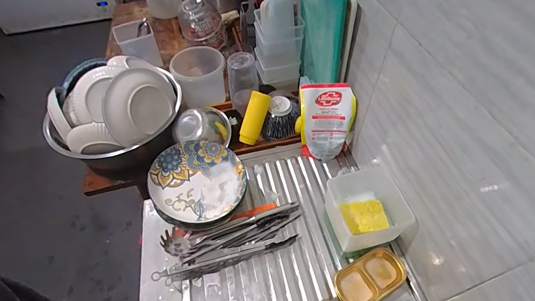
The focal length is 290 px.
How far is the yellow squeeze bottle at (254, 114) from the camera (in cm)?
85.9
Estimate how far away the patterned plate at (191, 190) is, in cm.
69.8
